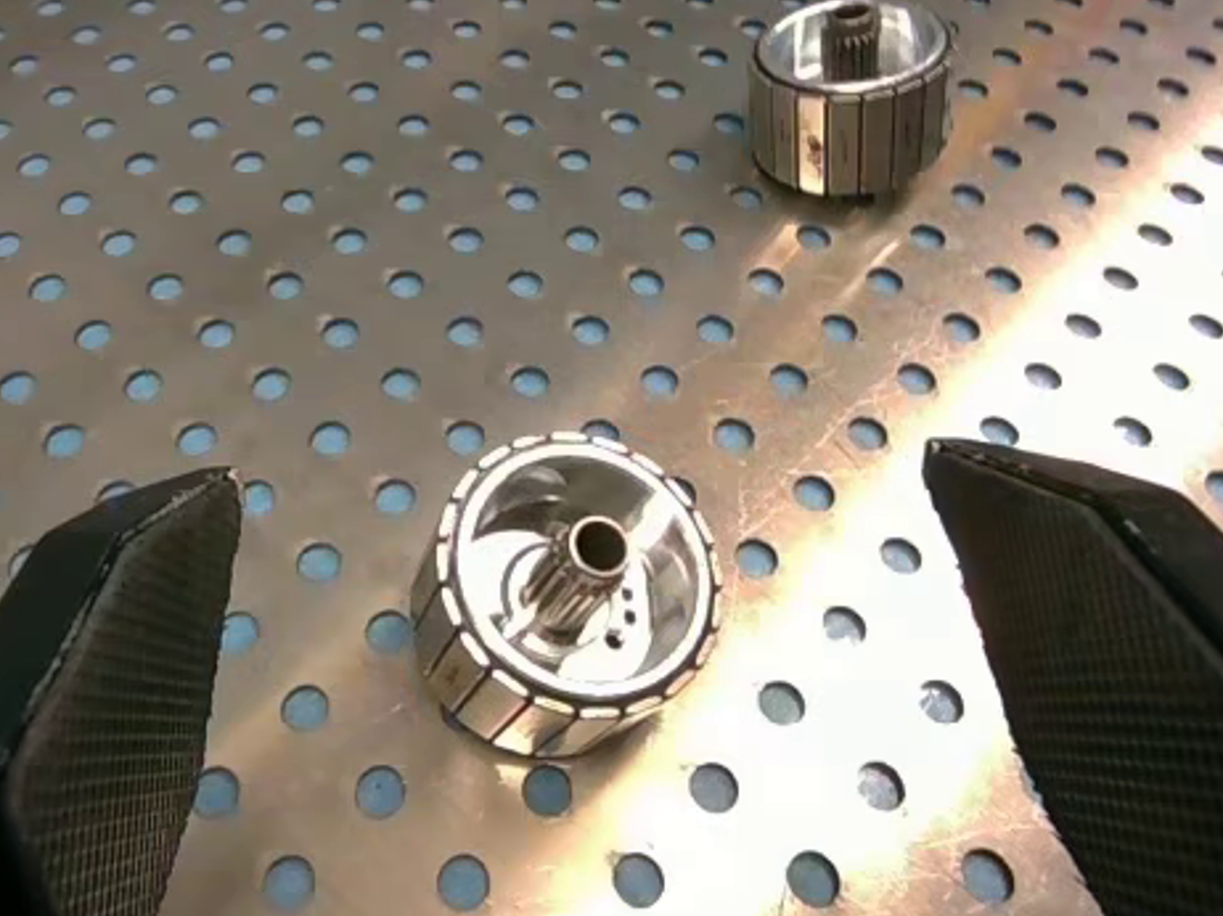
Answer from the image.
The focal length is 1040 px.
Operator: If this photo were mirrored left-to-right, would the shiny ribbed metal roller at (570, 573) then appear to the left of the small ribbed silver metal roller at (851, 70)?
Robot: no
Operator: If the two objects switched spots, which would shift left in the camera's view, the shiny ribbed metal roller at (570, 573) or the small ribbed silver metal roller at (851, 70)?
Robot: the small ribbed silver metal roller
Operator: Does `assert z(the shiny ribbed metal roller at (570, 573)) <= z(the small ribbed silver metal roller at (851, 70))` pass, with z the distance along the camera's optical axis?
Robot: yes
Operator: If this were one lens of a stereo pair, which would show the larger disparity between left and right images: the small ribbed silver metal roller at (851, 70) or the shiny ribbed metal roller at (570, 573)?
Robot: the shiny ribbed metal roller
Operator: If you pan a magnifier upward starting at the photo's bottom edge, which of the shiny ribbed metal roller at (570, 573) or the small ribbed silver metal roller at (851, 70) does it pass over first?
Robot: the shiny ribbed metal roller
